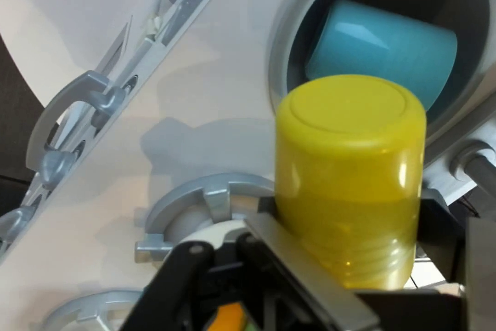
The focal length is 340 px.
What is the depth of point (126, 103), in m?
0.194
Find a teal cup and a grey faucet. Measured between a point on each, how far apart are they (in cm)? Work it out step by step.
Teal cup: at (385, 53), depth ≈ 21.0 cm
Grey faucet: at (490, 120), depth ≈ 26.0 cm
Difference across the image ≈ 10.2 cm
Depth difference = 26.0 − 21.0 = 5.0 cm
Distance = √(difference across the image² + depth difference²) = √(10.2² + 5.0²) = 11.4 cm
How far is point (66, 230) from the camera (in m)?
0.242
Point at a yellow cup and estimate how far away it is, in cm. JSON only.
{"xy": [350, 151], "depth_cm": 11.0}
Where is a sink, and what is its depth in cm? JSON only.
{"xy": [284, 51], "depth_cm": 19.5}
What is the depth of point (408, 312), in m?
0.086
